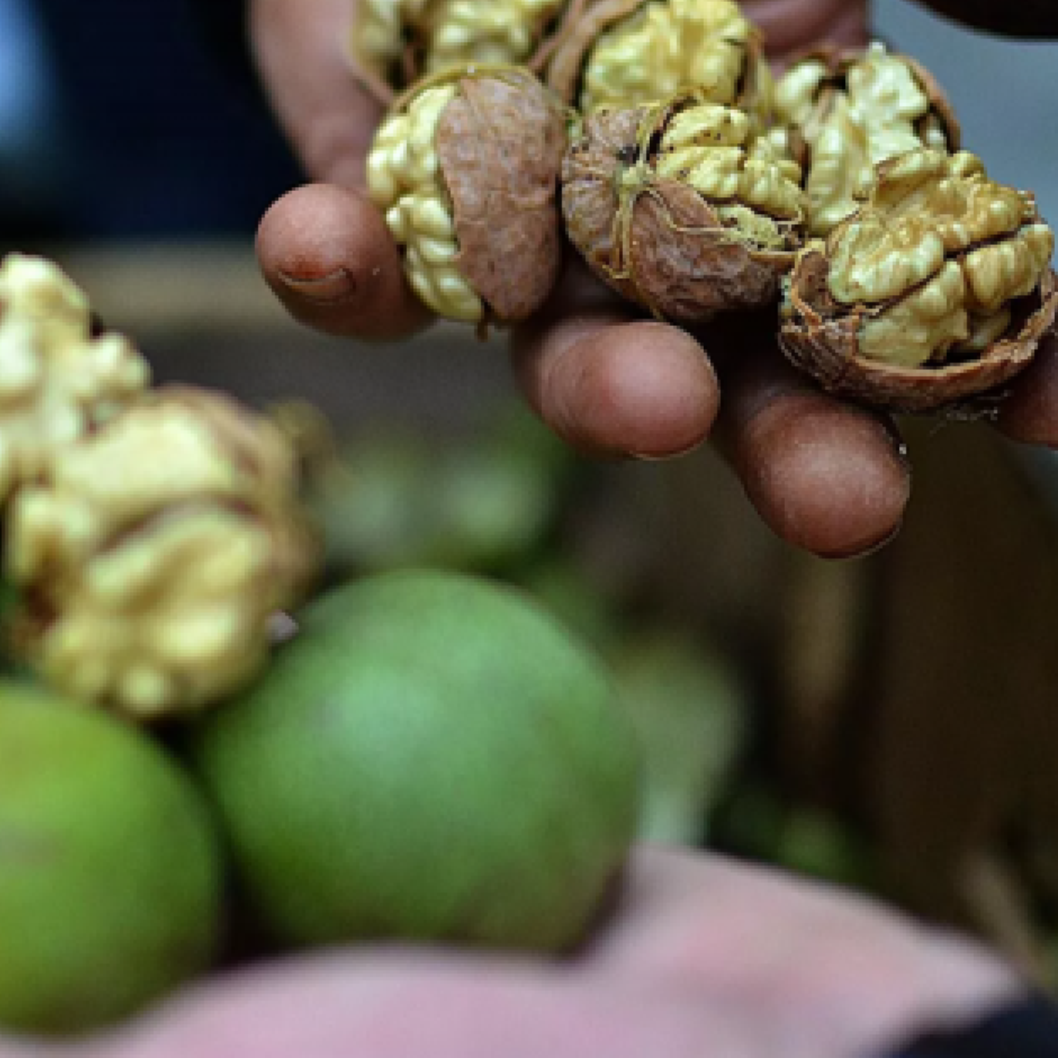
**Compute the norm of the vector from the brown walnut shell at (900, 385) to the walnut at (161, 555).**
11.4 centimetres

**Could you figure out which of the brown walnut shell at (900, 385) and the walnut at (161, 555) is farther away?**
the brown walnut shell

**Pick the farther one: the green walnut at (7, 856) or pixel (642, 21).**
pixel (642, 21)

